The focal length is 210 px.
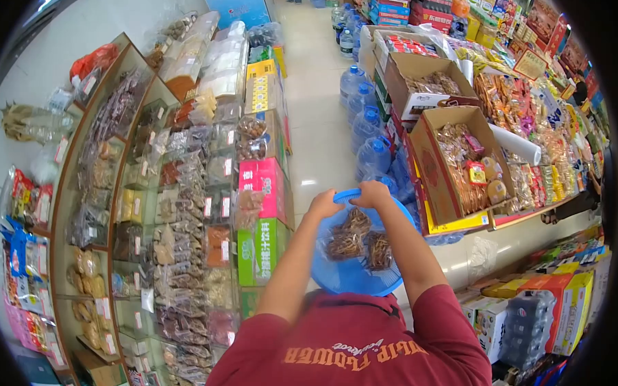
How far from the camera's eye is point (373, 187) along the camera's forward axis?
57.4 cm

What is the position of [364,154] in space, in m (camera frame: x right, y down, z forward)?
(0.371, -0.255, 1.359)

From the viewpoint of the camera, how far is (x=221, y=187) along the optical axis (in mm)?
1011

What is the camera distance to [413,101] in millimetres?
777

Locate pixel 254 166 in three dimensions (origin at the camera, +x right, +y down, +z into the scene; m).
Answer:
(-0.278, -0.140, 1.056)

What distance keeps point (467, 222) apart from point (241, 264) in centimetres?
113.2

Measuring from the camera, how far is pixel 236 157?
1036 millimetres

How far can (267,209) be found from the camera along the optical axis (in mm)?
970

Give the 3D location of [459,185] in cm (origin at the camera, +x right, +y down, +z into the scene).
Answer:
(66.4, -3.6, 75.3)

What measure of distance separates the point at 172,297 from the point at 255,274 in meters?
0.423

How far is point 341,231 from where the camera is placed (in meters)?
0.697

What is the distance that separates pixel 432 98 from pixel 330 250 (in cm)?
78.1

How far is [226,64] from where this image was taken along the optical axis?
1360 millimetres

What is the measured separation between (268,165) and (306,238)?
62.5 centimetres

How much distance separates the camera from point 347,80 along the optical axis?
1623mm

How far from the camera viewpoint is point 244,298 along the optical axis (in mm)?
895

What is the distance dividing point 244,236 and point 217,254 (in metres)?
0.153

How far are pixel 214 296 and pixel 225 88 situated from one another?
4.248ft
